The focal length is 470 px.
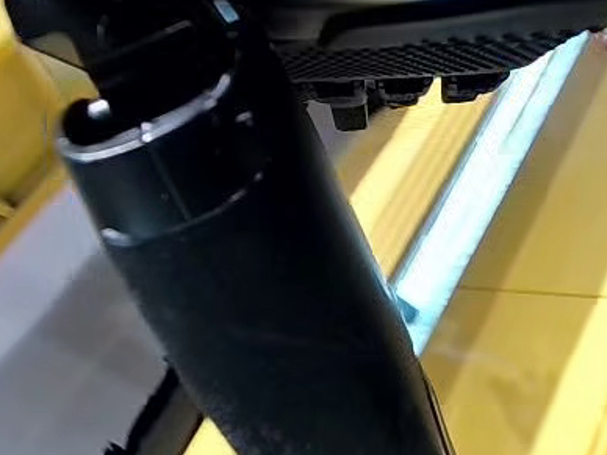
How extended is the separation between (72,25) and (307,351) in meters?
0.050

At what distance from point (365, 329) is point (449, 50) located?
43 mm

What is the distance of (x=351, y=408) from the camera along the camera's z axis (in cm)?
7.8

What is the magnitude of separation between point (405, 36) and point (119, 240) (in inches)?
1.70

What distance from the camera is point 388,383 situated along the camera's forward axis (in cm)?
7.9

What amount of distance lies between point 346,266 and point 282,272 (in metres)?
0.011

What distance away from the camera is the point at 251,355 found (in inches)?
2.65

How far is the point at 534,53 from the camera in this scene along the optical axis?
2.55 inches

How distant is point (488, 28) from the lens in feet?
0.180

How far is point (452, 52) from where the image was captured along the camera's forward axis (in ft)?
0.209

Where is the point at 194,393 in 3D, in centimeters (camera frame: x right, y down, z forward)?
(-1.6, 2.5, 7.5)

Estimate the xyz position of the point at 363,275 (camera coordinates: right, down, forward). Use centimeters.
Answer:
(0.9, 0.8, 7.2)

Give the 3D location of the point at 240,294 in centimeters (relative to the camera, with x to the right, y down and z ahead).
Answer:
(-0.8, 0.9, 6.2)

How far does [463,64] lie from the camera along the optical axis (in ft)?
0.230

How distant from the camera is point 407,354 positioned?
83 mm

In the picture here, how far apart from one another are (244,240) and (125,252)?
0.57 inches

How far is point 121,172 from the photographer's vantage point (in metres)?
0.056

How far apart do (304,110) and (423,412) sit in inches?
2.42
